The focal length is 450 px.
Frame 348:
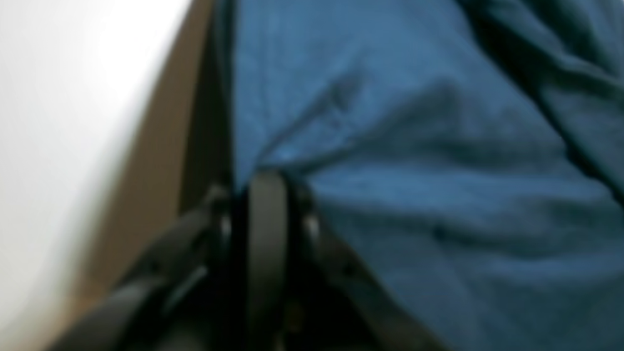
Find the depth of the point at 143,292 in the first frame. About 7.4 centimetres.
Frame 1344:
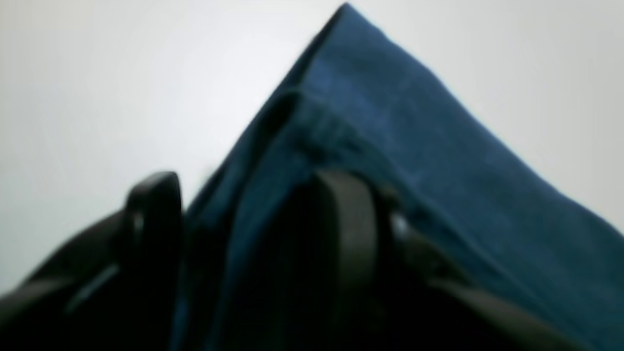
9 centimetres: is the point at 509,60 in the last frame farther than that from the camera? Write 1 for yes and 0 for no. 1
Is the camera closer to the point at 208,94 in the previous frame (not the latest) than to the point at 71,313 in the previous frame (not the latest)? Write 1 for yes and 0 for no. 0
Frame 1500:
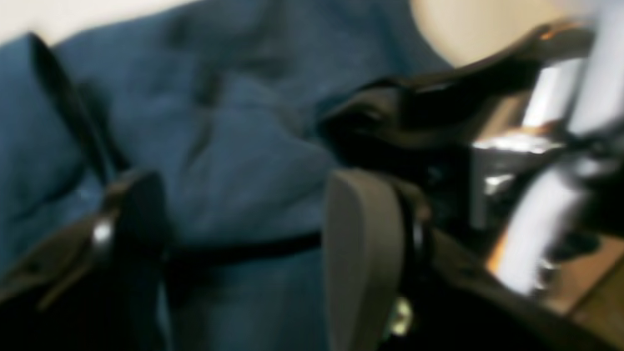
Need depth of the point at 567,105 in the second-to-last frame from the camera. About 20.5 centimetres.
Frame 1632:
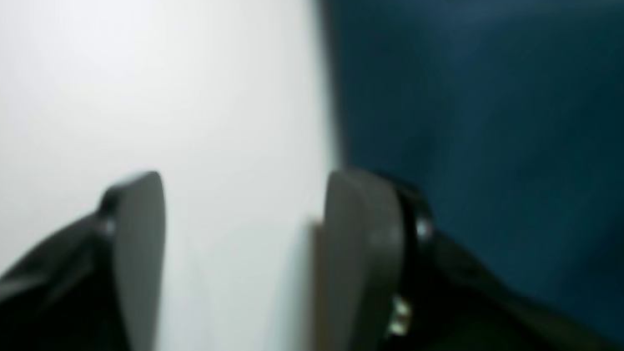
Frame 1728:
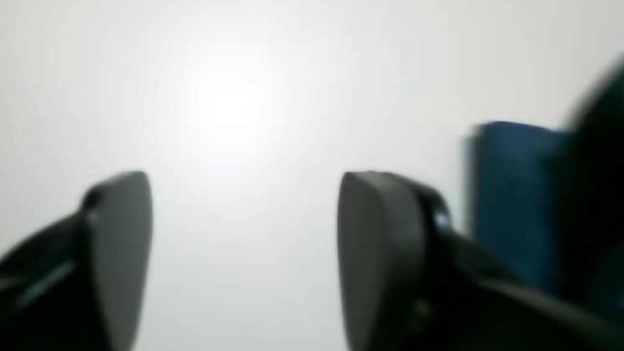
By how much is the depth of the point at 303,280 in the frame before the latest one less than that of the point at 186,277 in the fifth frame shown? 6.6 centimetres.
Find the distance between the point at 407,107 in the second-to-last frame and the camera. About 14.3 centimetres.
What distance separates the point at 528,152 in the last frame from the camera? About 23.2 centimetres.
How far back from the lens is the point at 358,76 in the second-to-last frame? About 14.0 centimetres.
